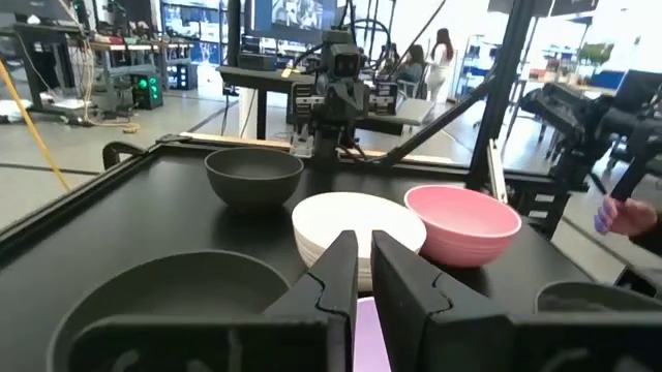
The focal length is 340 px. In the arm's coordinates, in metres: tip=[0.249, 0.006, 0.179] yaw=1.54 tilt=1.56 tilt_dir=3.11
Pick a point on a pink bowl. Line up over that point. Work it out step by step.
Pink bowl: at (472, 222)
Going straight down, the gripper lands: below the image
Offset right in the image ~ 0.210 m
Offset up in the image ~ 0.353 m
Image right, in the arm's axes = (cos(yaw), sin(yaw)) = (cos(1.54), sin(1.54)) = (0.031, 1.000)
Image up, in the arm's axes = (-sin(yaw), cos(yaw)) = (-1.000, 0.031)
Move = offset right * image right + offset up * image up = 0.210 * (0.031, 1.000) + 0.353 * (-1.000, 0.031) = (-0.346, 0.221) m
Target = tip + move = (0.249, 0.006) + (-0.346, 0.221) = (-0.097, 0.227) m
Distance to move = sqrt((-0.346)**2 + 0.221**2) = 0.411 m
Lined up already (within 0.02 m)? 0.411 >= 0.02, so no
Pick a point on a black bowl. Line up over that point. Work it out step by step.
Black bowl: at (249, 189)
Going straight down, the gripper lands: below the image
Offset right in the image ~ -0.117 m
Offset up in the image ~ 0.340 m
Image right, in the arm's axes = (cos(yaw), sin(yaw)) = (cos(1.54), sin(1.54)) = (0.031, 1.000)
Image up, in the arm's axes = (-sin(yaw), cos(yaw)) = (-1.000, 0.031)
Move = offset right * image right + offset up * image up = -0.117 * (0.031, 1.000) + 0.340 * (-1.000, 0.031) = (-0.344, -0.106) m
Target = tip + move = (0.249, 0.006) + (-0.344, -0.106) = (-0.095, -0.100) m
Distance to move = sqrt((-0.344)**2 + (-0.106)**2) = 0.360 m
Lined up already (within 0.02 m)? 0.360 >= 0.02, so no
